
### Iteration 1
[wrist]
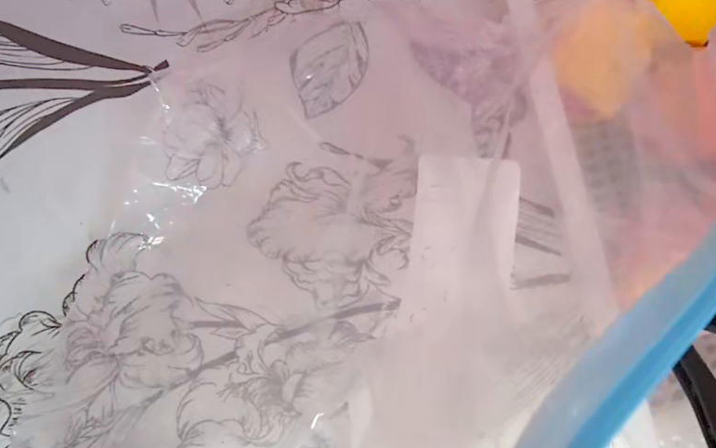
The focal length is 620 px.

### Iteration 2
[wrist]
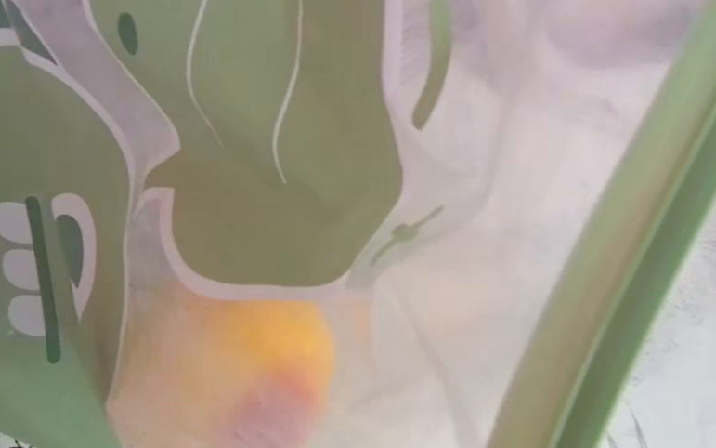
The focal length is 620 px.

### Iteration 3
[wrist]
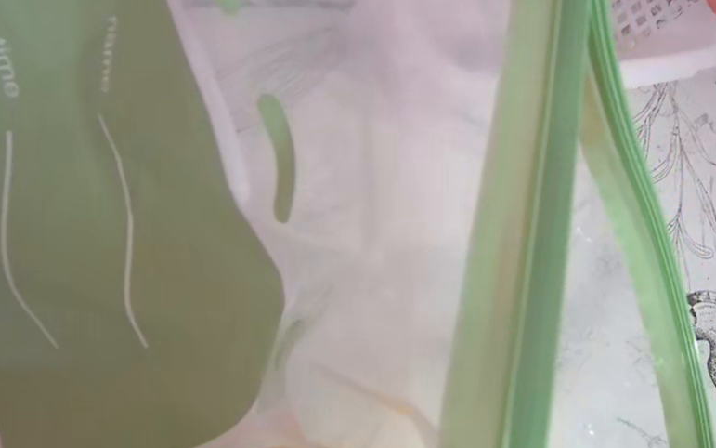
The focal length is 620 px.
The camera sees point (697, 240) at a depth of 0.46 metres.
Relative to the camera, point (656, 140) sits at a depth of 0.48 metres.
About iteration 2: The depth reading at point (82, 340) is 0.32 metres.
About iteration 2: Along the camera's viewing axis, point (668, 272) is 0.08 metres out.
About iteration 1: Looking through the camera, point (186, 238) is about 0.37 metres away.
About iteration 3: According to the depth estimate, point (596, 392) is 0.40 metres from the camera.
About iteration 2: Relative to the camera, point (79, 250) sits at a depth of 0.32 metres.
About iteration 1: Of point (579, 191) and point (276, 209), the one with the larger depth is point (276, 209).
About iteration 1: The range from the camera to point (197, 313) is 0.36 metres.
